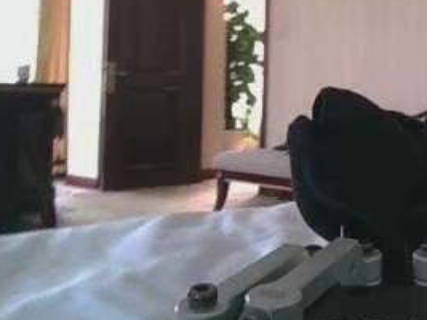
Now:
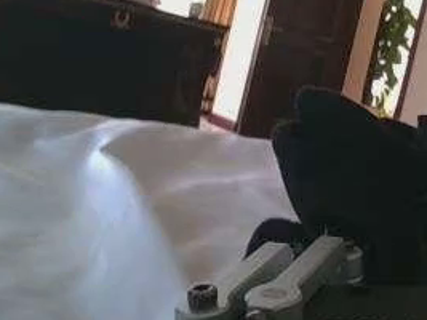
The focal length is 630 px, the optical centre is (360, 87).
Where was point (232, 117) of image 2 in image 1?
[91, 174]
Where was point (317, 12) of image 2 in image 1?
[159, 47]
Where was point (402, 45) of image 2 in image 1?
[253, 63]
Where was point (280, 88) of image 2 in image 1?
[137, 133]
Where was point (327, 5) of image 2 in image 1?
[168, 38]
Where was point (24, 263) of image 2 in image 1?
out of view
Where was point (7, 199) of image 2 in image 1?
out of view
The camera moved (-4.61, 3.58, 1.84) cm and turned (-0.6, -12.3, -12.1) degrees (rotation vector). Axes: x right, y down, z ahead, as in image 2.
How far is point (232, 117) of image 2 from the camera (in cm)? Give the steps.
Match in image 1: (91, 174)
Lens distortion: small
Without the rotation = (91, 174) rotated by (0.6, 12.3, 12.1) degrees = (228, 121)
Parallax in x = 228 − 232 = -4 px, too small to triangulate
Depth ≈ 510.5 cm
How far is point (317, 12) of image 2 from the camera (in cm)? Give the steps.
Match in image 1: (159, 47)
Lens distortion: small
Without the rotation = (159, 47) rotated by (0.6, 12.3, 12.1) degrees = (312, 16)
Parallax in x = 312 − 317 = -5 px, too small to triangulate
Depth ≈ 533.5 cm
